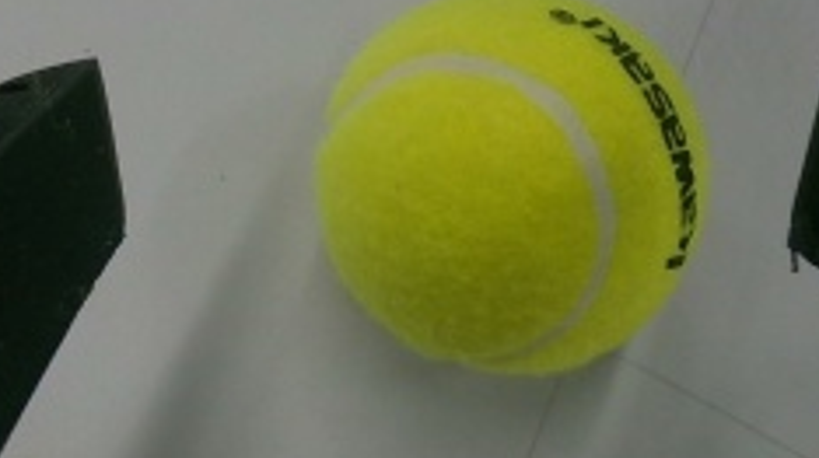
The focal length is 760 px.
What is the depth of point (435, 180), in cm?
10.7
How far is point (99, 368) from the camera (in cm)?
14.5
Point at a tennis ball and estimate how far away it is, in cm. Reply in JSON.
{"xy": [516, 152], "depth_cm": 10.5}
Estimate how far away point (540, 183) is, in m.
0.10
